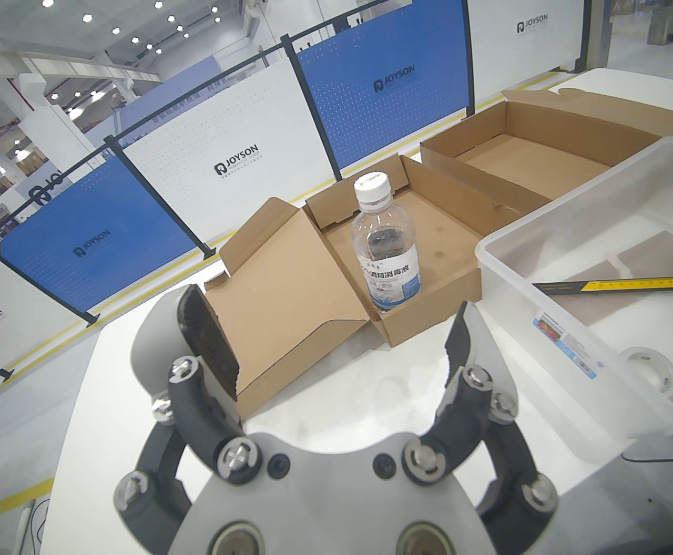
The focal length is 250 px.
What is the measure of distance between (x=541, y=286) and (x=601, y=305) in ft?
0.20

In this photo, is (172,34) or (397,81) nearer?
(397,81)

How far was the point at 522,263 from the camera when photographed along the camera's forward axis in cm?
27.8

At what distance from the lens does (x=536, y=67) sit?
7.467 ft

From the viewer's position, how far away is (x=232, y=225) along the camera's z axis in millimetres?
2468

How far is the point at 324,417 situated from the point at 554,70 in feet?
13.30

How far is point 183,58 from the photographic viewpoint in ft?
9.11

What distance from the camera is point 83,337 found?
7.841 feet

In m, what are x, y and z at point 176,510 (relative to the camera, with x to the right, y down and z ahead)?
(-0.041, 0.059, 0.062)

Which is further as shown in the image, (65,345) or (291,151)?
(65,345)

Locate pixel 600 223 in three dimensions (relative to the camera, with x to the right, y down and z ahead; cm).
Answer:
(32.9, -8.0, 28.4)

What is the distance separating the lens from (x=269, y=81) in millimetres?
1858

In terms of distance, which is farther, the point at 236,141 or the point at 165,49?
the point at 165,49

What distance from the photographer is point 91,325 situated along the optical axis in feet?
8.20

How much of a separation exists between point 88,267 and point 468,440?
3.22m

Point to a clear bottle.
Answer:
(386, 253)

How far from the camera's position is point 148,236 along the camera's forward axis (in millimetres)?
2274

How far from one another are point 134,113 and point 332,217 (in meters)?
3.07
